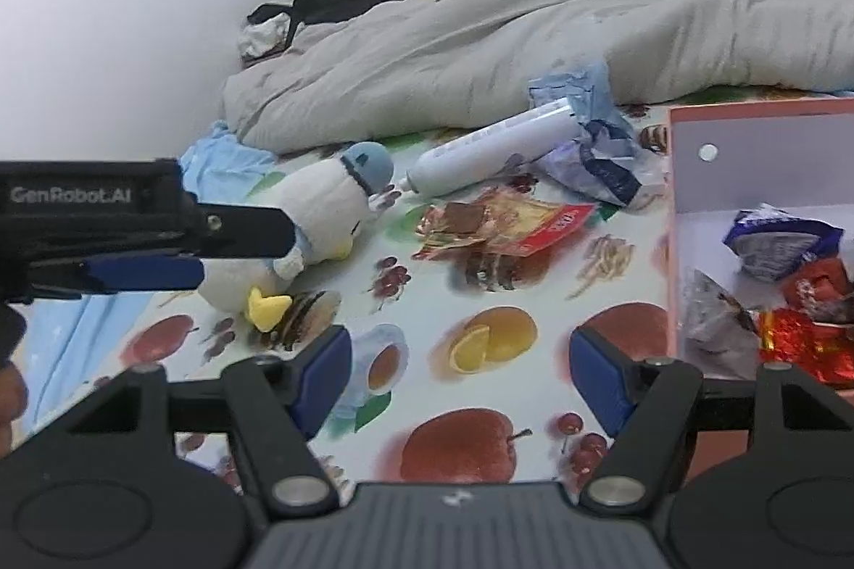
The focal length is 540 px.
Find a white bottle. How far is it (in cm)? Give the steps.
Pixel: (517, 140)
Endpoints: (399, 187), (576, 117)
Size in pixels = √((576 − 399)² + (187 − 117)²) = 190 px
Real size ≈ 23.8 cm
Distance from the camera = focal length × real size ÷ size in pixels = 540 × 23.8 ÷ 190 = 67.6 cm
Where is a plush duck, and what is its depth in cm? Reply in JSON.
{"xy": [325, 196], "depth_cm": 56.6}
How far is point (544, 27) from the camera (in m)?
0.814
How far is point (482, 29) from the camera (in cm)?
87.2
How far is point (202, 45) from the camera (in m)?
1.802
